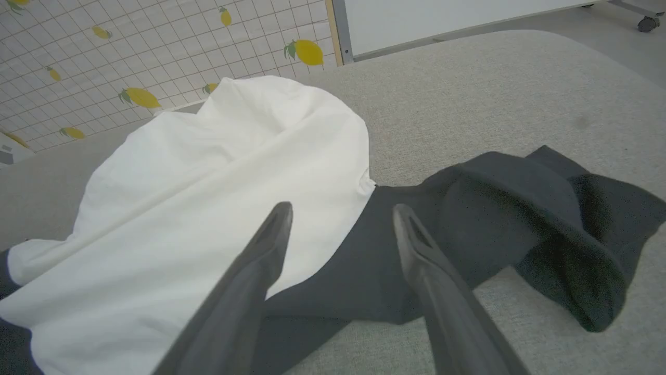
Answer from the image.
1. Taking 47 centimeters as the threshold, is the surface at column 506, row 68 beyond it from the camera?
[A] No [B] Yes
A
2. Taking 9 centimeters as the threshold, is the surface at column 235, row 288 beyond it from the camera?
[A] No [B] Yes
A
3. Taking 60 centimeters as the threshold, is the surface at column 100, row 203 beyond it from the camera?
[A] No [B] Yes
A
4. Taking 54 centimeters as the threshold, is the surface at column 221, row 172 beyond it from the camera?
[A] No [B] Yes
A
5. Taking 30 centimeters as the threshold, is the surface at column 213, row 198 beyond it from the camera?
[A] Yes [B] No
B
